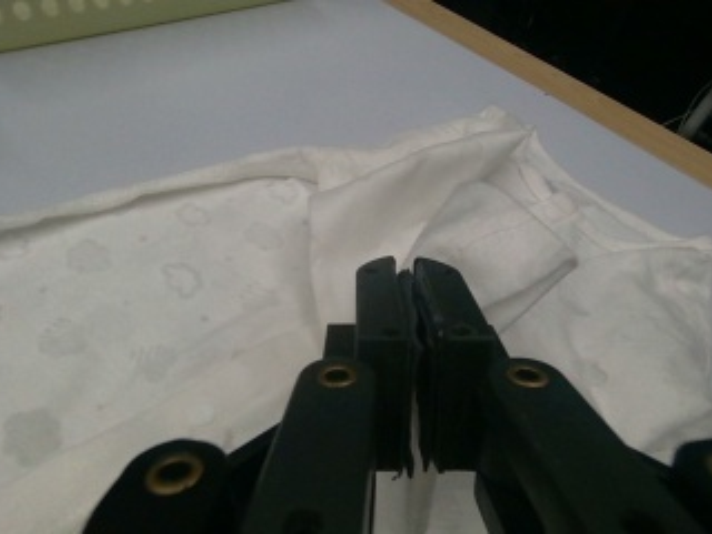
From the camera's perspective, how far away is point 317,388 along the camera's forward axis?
68mm

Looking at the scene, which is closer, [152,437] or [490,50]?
[152,437]

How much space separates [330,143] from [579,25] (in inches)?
62.42

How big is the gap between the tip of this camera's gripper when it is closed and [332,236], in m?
0.088

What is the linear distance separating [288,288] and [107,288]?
6.9cm

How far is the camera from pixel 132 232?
20.7 centimetres

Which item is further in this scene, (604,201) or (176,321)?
(604,201)

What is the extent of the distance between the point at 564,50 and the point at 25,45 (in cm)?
166.8

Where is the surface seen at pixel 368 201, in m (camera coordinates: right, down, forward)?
(0.005, -0.028, 0.207)

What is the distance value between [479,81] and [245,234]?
0.233 metres

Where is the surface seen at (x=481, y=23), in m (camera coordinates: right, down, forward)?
(0.427, -0.826, 1.625)

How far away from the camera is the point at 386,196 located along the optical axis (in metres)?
0.213

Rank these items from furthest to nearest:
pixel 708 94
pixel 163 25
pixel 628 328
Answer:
pixel 708 94
pixel 163 25
pixel 628 328

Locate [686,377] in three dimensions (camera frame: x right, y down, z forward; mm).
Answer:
(138, 46, 198)

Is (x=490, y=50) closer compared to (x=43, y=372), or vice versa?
(x=43, y=372)

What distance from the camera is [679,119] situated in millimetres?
1441

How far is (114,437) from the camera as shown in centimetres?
14.4

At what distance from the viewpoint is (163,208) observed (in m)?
0.219

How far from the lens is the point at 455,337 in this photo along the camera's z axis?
0.076 m

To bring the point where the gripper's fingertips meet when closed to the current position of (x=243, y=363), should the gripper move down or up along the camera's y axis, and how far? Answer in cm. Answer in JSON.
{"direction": "down", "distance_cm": 2.7}

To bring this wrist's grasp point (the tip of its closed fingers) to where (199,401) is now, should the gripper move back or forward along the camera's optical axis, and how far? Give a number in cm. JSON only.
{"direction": "forward", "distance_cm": 4.6}

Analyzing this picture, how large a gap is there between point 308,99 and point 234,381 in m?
0.202

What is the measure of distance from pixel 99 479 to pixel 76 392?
34 mm

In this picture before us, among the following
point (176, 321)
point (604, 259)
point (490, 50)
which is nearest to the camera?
point (176, 321)

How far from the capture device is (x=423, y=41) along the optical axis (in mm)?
389

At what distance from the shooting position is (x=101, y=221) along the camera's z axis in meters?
0.208

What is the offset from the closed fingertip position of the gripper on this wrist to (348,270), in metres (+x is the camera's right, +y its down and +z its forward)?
(-0.014, -0.005, 0.083)
